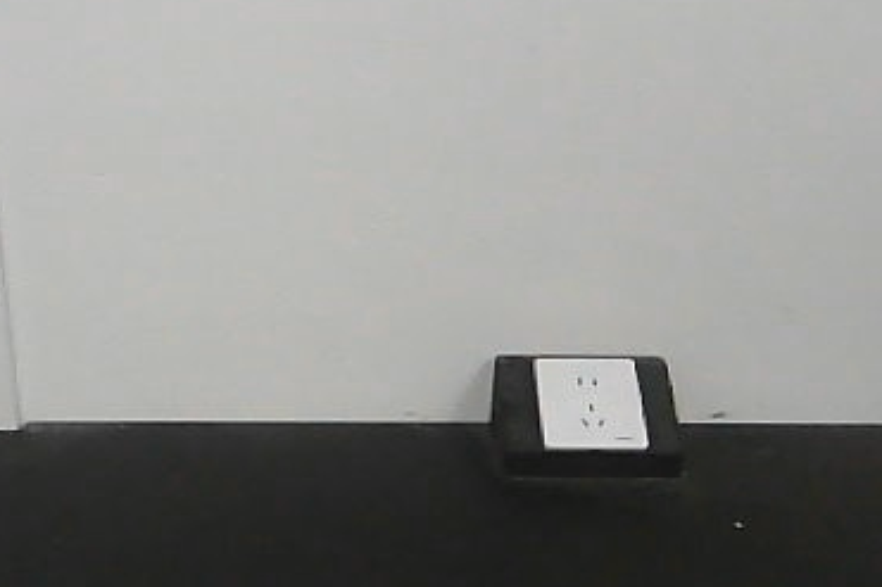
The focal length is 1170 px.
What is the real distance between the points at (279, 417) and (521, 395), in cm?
21.7
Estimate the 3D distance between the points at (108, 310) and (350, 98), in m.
0.276
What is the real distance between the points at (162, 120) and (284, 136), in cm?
9.8
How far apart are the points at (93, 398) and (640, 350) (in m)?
0.482
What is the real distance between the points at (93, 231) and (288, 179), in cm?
16.9
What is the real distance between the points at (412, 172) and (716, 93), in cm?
24.9
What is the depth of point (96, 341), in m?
1.023
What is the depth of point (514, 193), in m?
0.958
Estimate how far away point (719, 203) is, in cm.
96.7
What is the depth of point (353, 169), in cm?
95.6
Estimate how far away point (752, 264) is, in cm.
99.6
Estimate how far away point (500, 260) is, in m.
0.984
